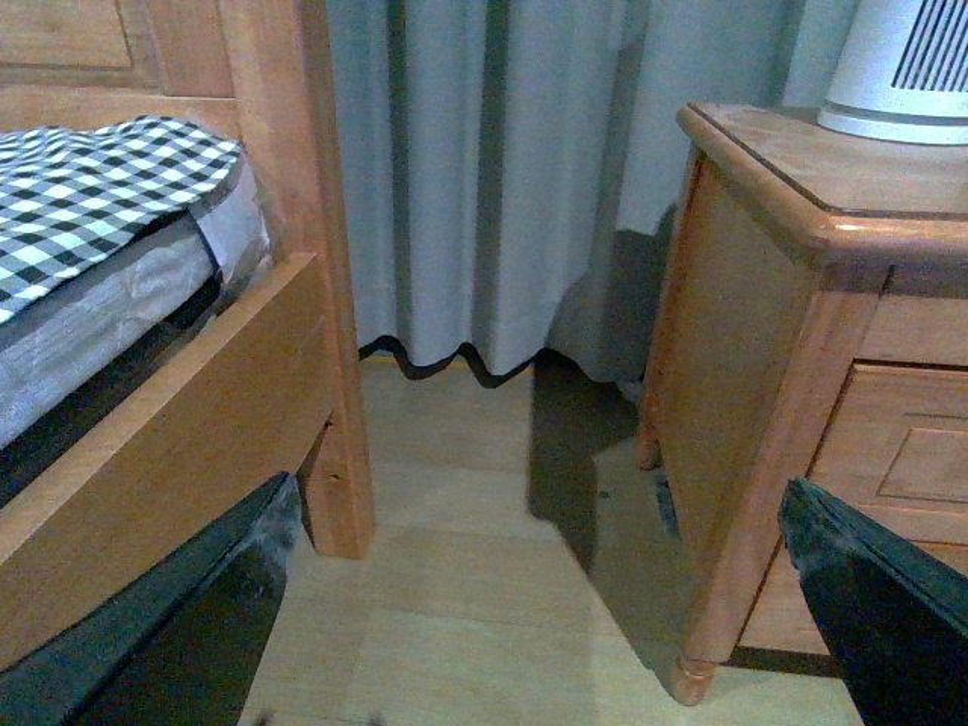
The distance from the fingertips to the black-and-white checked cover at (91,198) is 35cm.
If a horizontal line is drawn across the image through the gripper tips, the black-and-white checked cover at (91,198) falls above it.
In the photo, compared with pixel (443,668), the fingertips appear higher.
